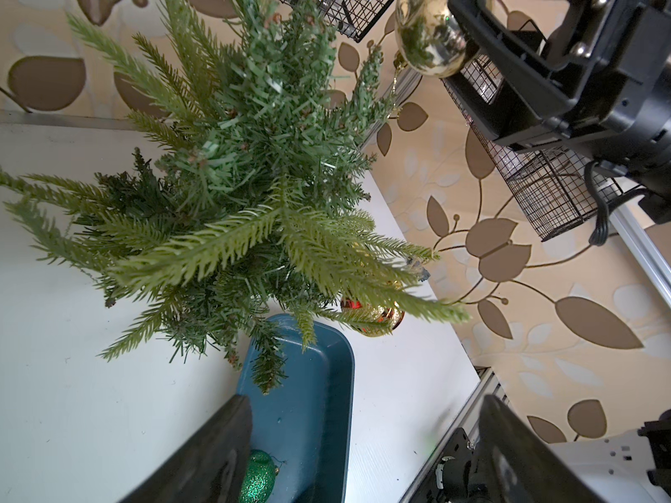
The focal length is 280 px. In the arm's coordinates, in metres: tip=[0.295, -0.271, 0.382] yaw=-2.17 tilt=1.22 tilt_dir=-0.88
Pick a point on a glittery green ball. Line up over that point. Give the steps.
Glittery green ball: at (262, 470)
Going straight down, the gripper lands at: (181, 460)
Gap right in the image ≈ 0.079 m
Gap up in the image ≈ -0.009 m
Image right, in the arm's axes = (cos(yaw), sin(yaw)) = (cos(-2.17), sin(-2.17)) = (-0.564, -0.826)
Image up, in the arm's axes = (-sin(yaw), cos(yaw)) = (0.826, -0.564)
Move = gap right × image right + gap up × image up = 0.079 × (-0.564, -0.826) + (-0.009) × (0.826, -0.564) = (-0.052, -0.060) m
Goal = tip + move = (0.295, -0.271) + (-0.052, -0.060) = (0.243, -0.331) m
Distance to move = √((-0.052)² + (-0.060)²) = 0.079 m
Lined up before moving (within 0.02 m)? 0.079 ≥ 0.02, so no
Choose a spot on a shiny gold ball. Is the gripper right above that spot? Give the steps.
Shiny gold ball: at (438, 49)
Going straight down, the gripper lands at: (181, 460)
Gap right in the image ≈ 0.013 m
Gap up in the image ≈ 0.182 m
Image right, in the arm's axes = (cos(yaw), sin(yaw)) = (cos(-2.17), sin(-2.17)) = (-0.564, -0.826)
Image up, in the arm's axes = (-sin(yaw), cos(yaw)) = (0.826, -0.564)
Move = gap right × image right + gap up × image up = 0.013 × (-0.564, -0.826) + 0.182 × (0.826, -0.564) = (0.143, -0.113) m
Goal = tip + move = (0.295, -0.271) + (0.143, -0.113) = (0.438, -0.384) m
Distance to move = √(0.143² + (-0.113)²) = 0.182 m
Lined up (within 0.02 m)? 0.182 ≥ 0.02, so no
